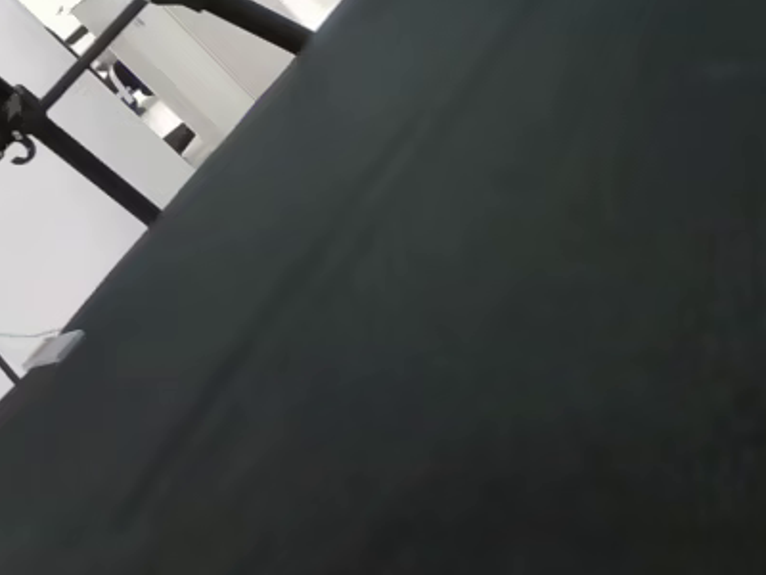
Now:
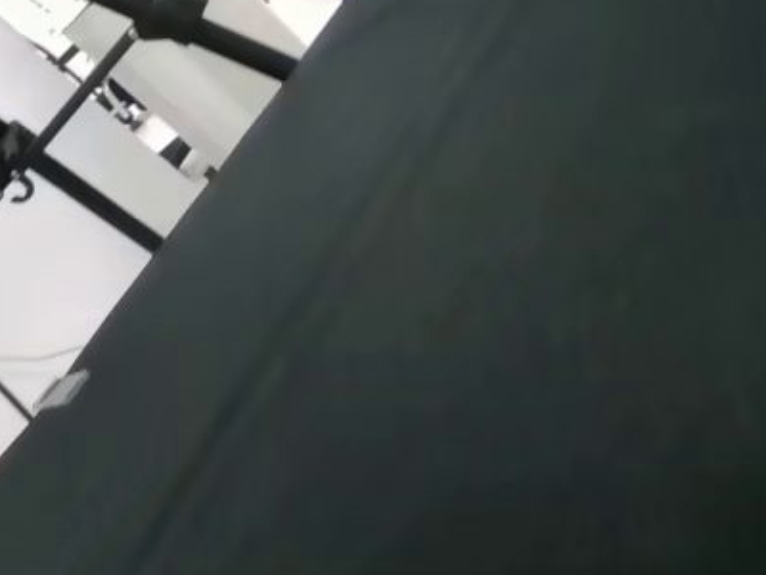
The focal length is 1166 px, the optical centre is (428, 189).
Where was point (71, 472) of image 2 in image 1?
[57, 434]
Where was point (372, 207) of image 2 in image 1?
[385, 173]
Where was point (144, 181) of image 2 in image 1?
[147, 163]
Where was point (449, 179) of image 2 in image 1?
[468, 144]
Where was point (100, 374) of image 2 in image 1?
[92, 337]
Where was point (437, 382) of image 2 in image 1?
[450, 346]
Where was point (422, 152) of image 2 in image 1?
[440, 118]
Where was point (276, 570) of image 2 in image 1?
[269, 535]
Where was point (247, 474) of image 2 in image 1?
[242, 437]
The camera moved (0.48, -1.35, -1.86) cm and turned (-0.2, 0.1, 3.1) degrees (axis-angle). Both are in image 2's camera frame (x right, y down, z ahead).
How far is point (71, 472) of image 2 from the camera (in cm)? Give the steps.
Same point in image 1: (57, 434)
Lens distortion: small
With the camera's turn undone = (57, 434) rotated by (0.2, -0.1, -3.1) degrees = (69, 450)
Shift in y = 450 - 472 = -22 px
Pixels from centre = 450 - 189 = 261 px
Depth = (focal length * move down - pixels from centre * move ahead) / shift = (1166 * (-1.35) - 261 * (-1.86)) / (-22) = (-1574.1 - (-485.46)) / (-22) = -1088.64 / (-22) = 49.5 cm
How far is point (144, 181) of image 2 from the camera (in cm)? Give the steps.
Same point in image 1: (147, 163)
Lens distortion: small
With the camera's turn undone = (147, 163) rotated by (0.2, -0.1, -3.1) degrees = (144, 174)
Shift in y = 174 - 181 = -7 px, too small to triangulate
Depth by eye: about 293.1 cm
